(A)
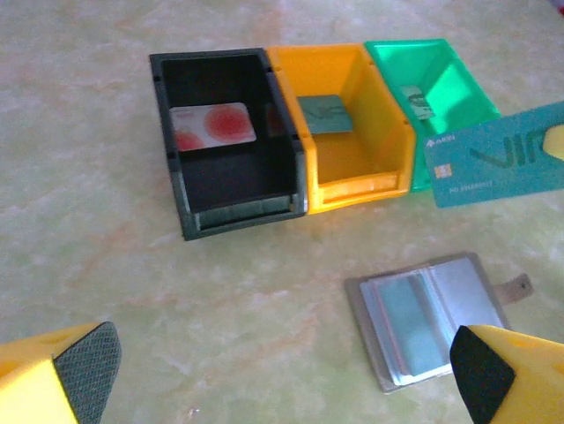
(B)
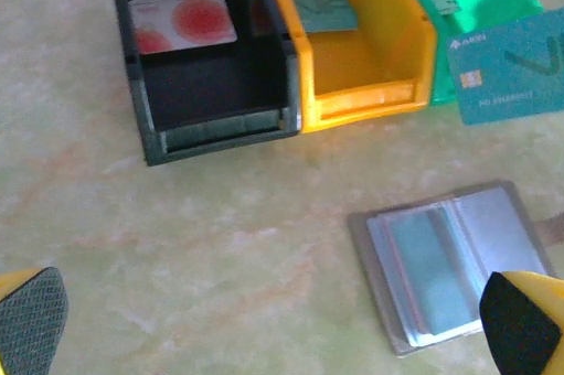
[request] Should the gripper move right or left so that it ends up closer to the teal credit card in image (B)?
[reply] right
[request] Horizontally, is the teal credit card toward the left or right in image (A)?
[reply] right
